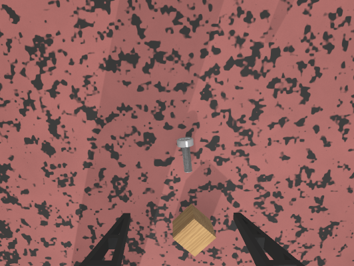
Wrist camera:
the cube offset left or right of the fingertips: Right 0.6 inches
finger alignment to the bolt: Right 0.3 inches, then up 1.1 inches
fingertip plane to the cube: 1.7 inches
